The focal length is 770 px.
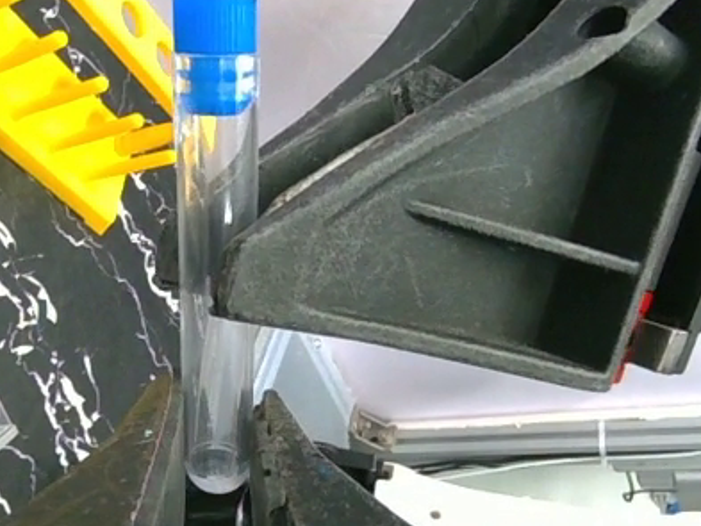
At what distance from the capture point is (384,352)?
806 millimetres

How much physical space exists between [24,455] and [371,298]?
345mm

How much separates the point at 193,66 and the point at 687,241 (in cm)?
10.9

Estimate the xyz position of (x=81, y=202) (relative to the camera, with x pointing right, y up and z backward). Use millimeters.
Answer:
(-170, 39, -471)

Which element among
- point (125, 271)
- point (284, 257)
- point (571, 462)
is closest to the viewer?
point (284, 257)

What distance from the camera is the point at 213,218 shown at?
0.116 metres

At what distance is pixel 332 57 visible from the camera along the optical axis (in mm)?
597

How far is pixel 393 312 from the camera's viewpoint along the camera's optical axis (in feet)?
0.451

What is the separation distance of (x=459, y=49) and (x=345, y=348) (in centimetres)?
66.0

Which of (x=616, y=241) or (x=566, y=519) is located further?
(x=566, y=519)

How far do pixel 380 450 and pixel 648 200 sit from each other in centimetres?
72.5

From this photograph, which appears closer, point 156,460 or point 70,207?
point 156,460

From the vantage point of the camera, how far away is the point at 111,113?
50.3 centimetres

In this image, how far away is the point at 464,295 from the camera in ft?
0.483

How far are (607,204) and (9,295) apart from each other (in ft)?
1.162

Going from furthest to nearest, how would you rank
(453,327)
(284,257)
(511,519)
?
(511,519), (453,327), (284,257)

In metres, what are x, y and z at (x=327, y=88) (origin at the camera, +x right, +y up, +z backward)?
(-0.020, 0.136, -0.613)

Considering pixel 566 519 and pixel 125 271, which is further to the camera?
pixel 125 271

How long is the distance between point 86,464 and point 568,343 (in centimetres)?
10.0

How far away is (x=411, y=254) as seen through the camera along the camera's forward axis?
0.136 m

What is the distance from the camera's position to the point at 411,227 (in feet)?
0.443

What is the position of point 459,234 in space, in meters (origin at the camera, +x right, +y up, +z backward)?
(0.019, 0.005, -0.142)

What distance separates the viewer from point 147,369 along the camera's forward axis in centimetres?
52.2
